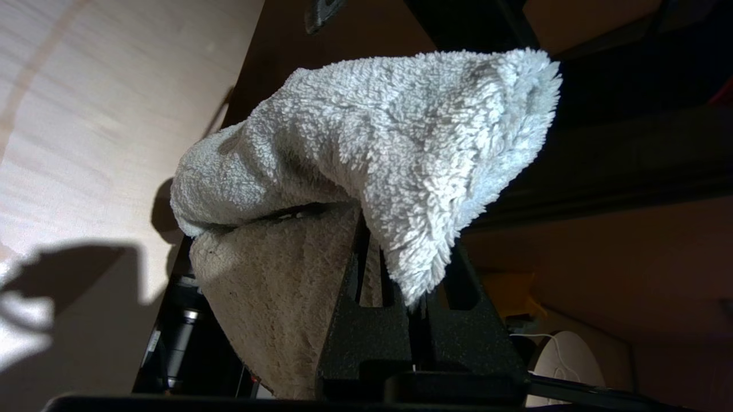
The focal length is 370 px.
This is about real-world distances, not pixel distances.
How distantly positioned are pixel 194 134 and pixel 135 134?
5.9cm

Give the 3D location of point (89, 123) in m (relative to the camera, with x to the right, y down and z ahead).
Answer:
(-0.249, -0.079, 0.333)

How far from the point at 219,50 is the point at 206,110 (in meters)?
0.09

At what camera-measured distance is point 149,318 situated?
334 millimetres

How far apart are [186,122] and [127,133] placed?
6.1 cm

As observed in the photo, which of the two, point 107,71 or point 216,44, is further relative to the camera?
point 216,44

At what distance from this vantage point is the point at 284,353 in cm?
15.0

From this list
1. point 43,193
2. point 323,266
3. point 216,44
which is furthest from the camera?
point 216,44

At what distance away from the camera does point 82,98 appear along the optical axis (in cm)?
33.4

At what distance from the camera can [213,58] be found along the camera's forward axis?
44.0 centimetres

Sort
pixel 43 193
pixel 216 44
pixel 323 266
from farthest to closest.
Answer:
pixel 216 44 > pixel 43 193 > pixel 323 266

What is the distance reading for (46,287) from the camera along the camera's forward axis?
0.943ft

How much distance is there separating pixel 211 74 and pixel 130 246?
217 millimetres

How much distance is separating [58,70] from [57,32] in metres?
0.04

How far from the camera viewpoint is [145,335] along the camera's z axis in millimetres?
328

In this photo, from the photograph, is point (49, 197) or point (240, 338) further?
point (49, 197)

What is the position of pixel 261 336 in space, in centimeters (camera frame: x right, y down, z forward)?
(-4.5, 5.4, 16.1)

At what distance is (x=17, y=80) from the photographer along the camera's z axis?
0.996 feet

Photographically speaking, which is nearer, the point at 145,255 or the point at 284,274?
the point at 284,274

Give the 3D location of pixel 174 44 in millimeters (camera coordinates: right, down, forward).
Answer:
(-212, -184, 408)

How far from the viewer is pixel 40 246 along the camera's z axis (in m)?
0.29

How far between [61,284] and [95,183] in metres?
0.09

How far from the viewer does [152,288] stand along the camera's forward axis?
339mm
